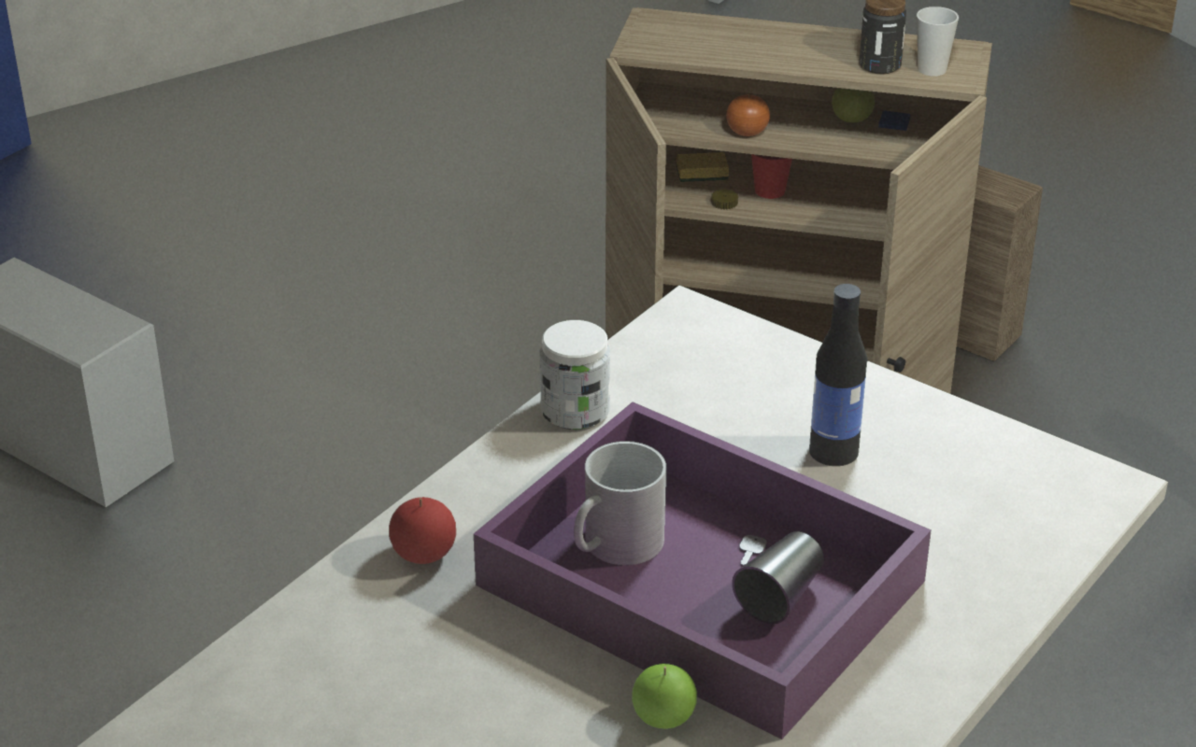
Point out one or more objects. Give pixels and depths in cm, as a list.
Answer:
- bottle (839, 385): 240.6 cm
- key (751, 547): 234.5 cm

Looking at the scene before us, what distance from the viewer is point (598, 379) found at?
249.7 centimetres

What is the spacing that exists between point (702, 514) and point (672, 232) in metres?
1.67

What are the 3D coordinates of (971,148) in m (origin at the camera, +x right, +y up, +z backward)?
(0.636, 0.383, -3.535)

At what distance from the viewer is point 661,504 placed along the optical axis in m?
2.31

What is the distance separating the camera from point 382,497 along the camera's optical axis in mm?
3845

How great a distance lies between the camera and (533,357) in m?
4.21

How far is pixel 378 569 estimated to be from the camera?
2.33 m

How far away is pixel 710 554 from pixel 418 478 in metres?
1.62

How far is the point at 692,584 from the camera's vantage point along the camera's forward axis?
230.0 cm

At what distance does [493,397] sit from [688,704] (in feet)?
6.71

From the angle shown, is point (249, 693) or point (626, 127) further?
point (626, 127)

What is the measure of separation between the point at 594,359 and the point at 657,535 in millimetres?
262

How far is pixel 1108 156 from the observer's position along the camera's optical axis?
4874mm

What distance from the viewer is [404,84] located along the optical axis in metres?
5.17

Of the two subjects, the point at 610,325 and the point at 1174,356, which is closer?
the point at 610,325

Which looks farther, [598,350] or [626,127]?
[626,127]

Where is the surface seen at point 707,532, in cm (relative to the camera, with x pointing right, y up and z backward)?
(12.6, -18.2, -237.2)
